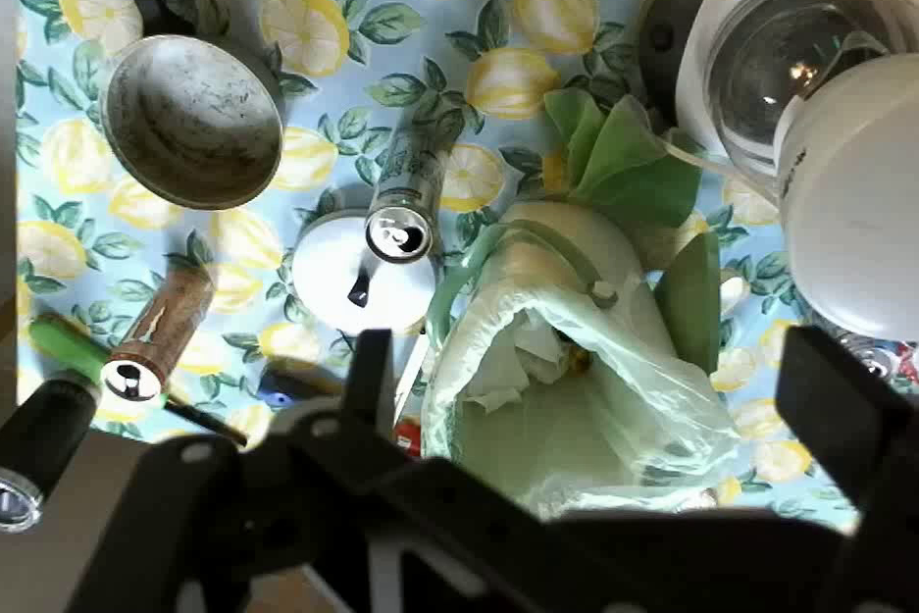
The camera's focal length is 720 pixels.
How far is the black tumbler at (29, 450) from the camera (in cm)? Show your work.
Actual size ~ 8.5 cm
Edge pixels: (1, 426), (60, 476)
Size in the image = sqrt((60 - 1)**2 + (476 - 426)**2) = 77 px
Distance = focal length * actual size / size in the image = 720 * 8.5 / 77 = 79.5 cm
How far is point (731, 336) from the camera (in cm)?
78.7
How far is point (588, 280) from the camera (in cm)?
55.9
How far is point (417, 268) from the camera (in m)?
0.739
